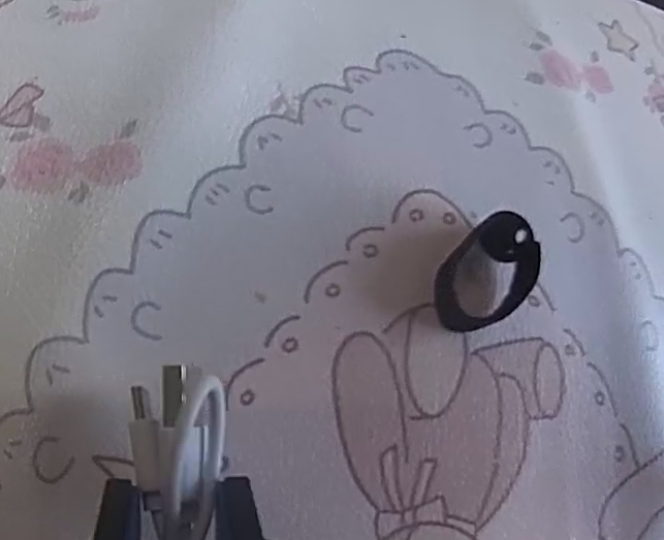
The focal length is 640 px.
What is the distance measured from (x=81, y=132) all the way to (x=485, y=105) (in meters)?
0.116

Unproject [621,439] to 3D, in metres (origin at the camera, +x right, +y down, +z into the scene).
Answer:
(0.084, 0.044, 0.161)

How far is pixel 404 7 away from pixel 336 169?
0.224 feet

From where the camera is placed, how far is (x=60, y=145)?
0.478ft

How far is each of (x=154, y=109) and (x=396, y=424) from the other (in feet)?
0.323

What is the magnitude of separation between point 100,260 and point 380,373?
7.0cm

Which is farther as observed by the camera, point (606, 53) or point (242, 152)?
point (606, 53)

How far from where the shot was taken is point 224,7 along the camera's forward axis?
173 mm

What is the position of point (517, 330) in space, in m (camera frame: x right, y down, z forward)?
(0.050, 0.015, 0.162)

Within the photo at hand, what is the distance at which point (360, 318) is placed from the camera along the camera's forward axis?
0.495ft

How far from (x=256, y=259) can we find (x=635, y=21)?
0.639 feet

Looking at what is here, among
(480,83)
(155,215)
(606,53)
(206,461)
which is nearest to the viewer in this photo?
(206,461)

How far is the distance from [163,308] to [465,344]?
0.244 ft

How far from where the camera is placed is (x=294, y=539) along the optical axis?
0.130 metres

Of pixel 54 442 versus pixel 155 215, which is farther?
pixel 155 215

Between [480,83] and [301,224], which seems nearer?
[301,224]

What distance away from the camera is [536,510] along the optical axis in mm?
148

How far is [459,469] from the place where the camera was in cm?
14.6

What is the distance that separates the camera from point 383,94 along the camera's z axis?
175 mm

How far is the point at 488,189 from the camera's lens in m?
0.174

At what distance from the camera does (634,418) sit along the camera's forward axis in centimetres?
16.4

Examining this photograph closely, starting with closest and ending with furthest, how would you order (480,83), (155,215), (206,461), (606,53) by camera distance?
(206,461), (155,215), (480,83), (606,53)

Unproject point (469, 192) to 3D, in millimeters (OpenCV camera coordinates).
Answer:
(38, -21, 172)
